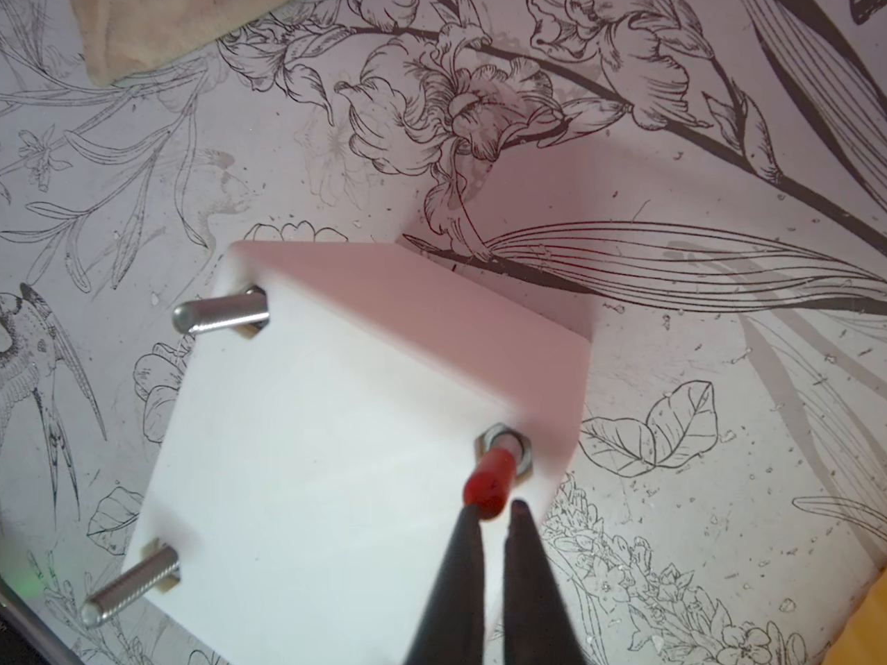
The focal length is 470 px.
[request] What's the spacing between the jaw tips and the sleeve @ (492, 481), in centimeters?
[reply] approximately 0.9 cm
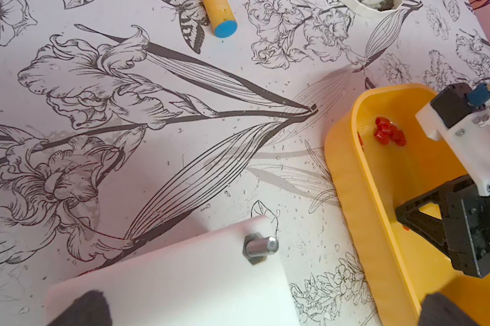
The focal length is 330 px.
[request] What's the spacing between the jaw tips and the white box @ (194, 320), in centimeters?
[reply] approximately 7.0 cm
